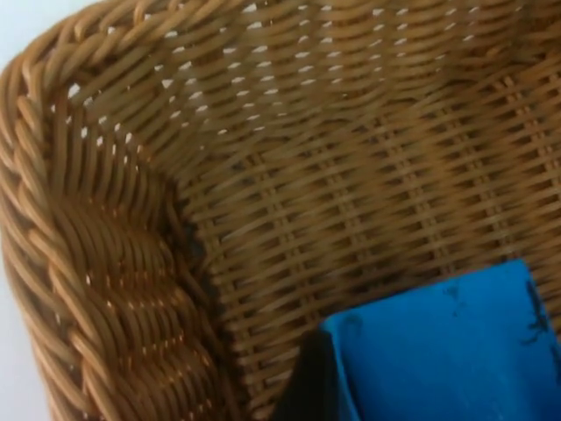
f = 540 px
does the camera sit more than 20 cm from the blue cube seen at 437,352
(Y/N)
N

Could you check which is nearer to the camera, pixel 154,66 or pixel 90,329?
pixel 90,329

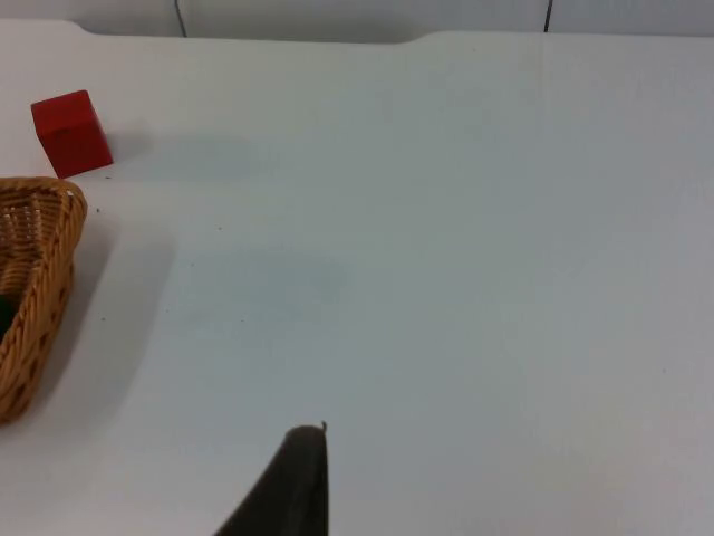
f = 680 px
does the camera sit more than 100 cm from pixel 697,233
(Y/N)
N

Could you check which is nearer to the camera, the red cube seen at 73,133 or pixel 457,307?
pixel 457,307

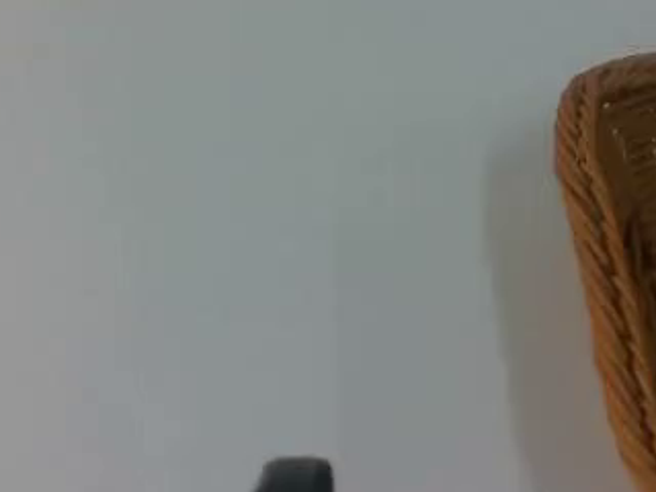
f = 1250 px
does the camera sit more than 100 cm from pixel 331,398
(Y/N)
N

